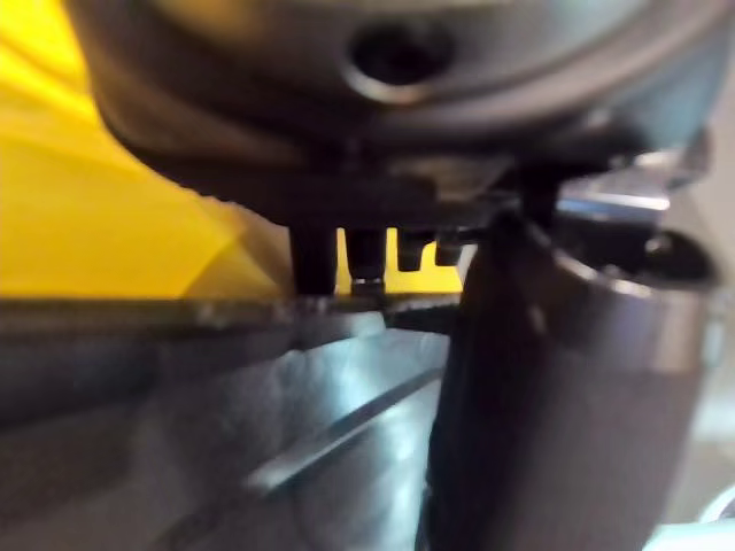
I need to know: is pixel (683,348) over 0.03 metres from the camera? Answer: yes
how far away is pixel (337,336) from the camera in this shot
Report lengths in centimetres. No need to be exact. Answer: roughly 8 centimetres
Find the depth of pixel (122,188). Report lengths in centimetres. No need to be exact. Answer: roughly 9 centimetres
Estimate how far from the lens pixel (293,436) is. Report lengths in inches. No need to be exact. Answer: roughly 3 inches
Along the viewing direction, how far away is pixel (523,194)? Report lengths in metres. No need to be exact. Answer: roughly 0.05 metres
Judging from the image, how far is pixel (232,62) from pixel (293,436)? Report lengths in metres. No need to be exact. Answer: roughly 0.07 metres
